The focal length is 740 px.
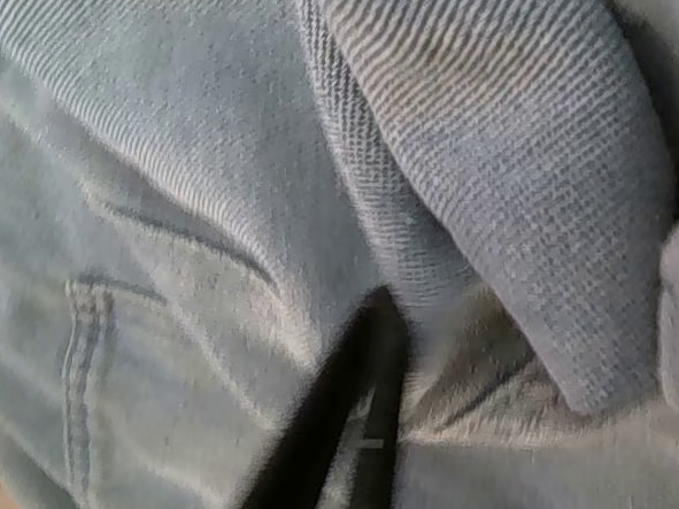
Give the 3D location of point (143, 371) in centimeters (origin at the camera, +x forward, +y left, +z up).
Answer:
(26.5, 6.4, -4.0)

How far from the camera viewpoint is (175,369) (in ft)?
0.84

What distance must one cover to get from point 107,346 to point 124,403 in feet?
0.07

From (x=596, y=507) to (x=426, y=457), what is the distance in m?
0.05

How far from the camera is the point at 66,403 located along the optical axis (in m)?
0.29

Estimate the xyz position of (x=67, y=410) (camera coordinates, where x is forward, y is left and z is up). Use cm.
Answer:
(28.8, 9.5, -5.7)

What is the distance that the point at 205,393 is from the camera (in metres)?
0.25

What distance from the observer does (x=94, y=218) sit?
0.845 feet

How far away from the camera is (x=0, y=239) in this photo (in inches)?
11.08

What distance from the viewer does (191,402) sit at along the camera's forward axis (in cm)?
25.4

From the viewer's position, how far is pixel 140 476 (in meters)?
0.28

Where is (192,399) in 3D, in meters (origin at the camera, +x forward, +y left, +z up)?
(0.253, 0.046, -0.047)

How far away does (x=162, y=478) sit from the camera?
272 mm

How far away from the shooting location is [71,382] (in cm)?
28.2
